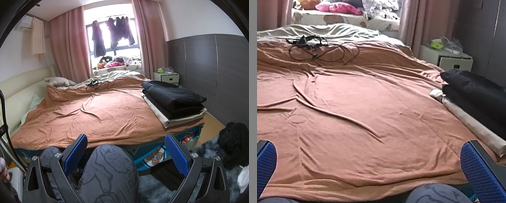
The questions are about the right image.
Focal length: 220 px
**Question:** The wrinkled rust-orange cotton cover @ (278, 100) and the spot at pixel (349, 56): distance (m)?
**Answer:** around 0.58 m

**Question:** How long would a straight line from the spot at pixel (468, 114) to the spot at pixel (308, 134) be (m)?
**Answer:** around 0.52 m

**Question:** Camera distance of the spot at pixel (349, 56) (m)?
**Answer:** around 1.20 m

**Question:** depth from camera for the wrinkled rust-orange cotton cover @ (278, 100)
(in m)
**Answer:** around 0.71 m

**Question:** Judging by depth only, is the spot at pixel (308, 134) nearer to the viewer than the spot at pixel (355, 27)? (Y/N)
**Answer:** Y

